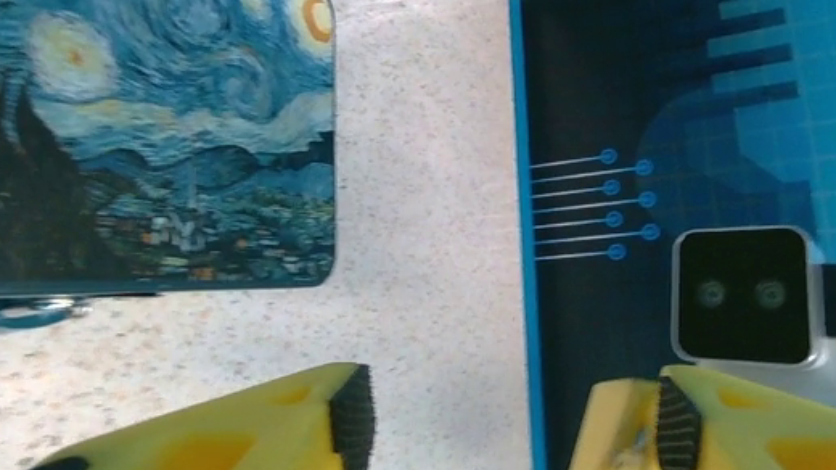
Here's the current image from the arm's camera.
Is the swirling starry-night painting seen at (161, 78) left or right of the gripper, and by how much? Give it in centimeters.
10.6 cm to the left, roughly.
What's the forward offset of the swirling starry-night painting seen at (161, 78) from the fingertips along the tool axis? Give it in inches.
That'd be 4.3 in.
